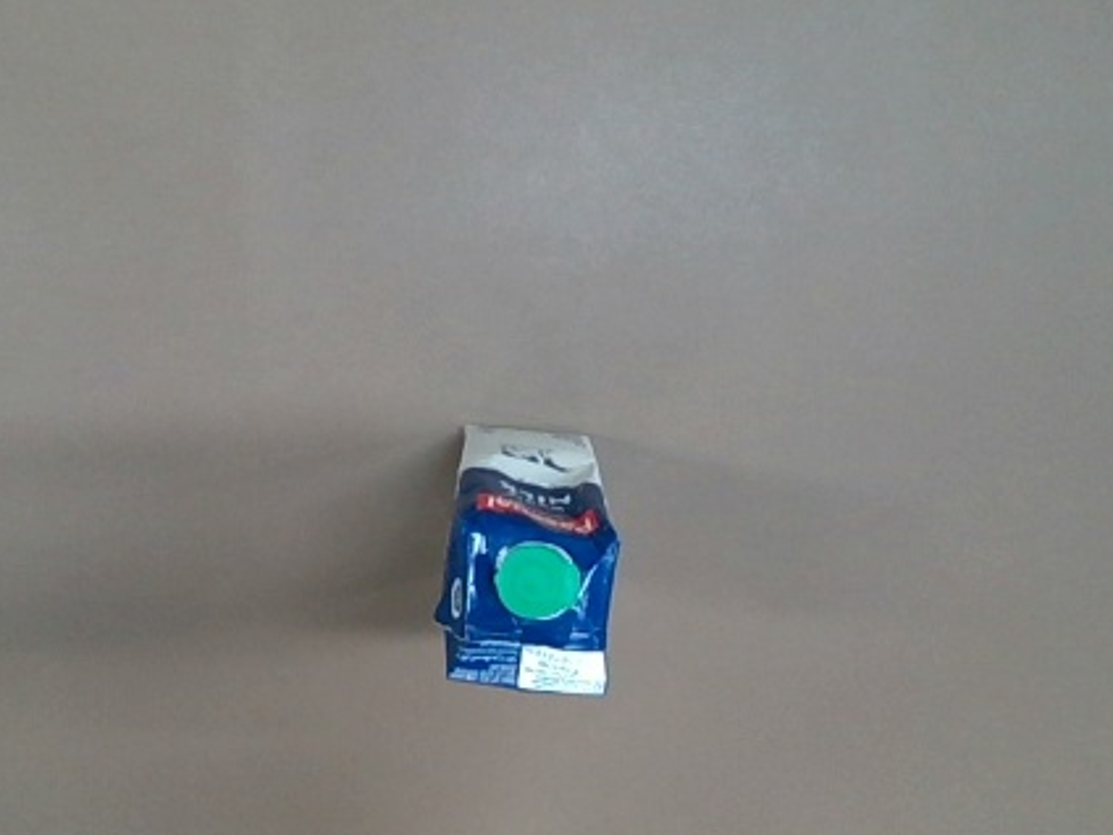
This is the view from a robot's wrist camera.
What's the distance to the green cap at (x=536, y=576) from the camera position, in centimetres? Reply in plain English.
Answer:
The estimated depth of the green cap at (x=536, y=576) from the camera is 42.6 centimetres.
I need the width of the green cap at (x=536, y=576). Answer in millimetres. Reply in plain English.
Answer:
The green cap at (x=536, y=576) is roughly 36 millimetres across.
